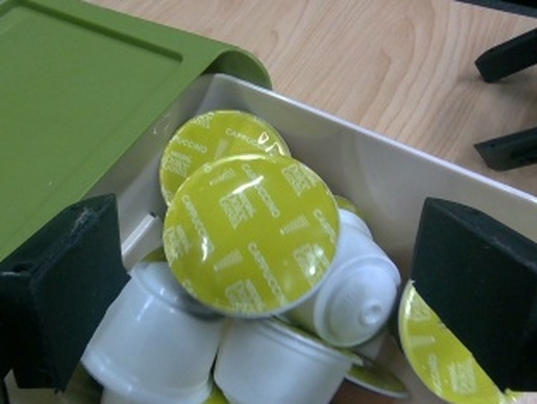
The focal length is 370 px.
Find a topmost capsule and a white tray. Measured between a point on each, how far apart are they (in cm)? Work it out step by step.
Topmost capsule: at (252, 233), depth ≈ 11.0 cm
White tray: at (469, 194), depth ≈ 12.0 cm
Gap in the image plane ≈ 7.3 cm
Depth gap = 12.0 - 11.0 = 1.0 cm
Straight-line distance = √(gap in the image plane² + depth gap²) = √(7.3² + 1.0²) = 7.4 cm
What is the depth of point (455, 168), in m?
0.117
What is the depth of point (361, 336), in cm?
13.1
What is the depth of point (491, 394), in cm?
12.4
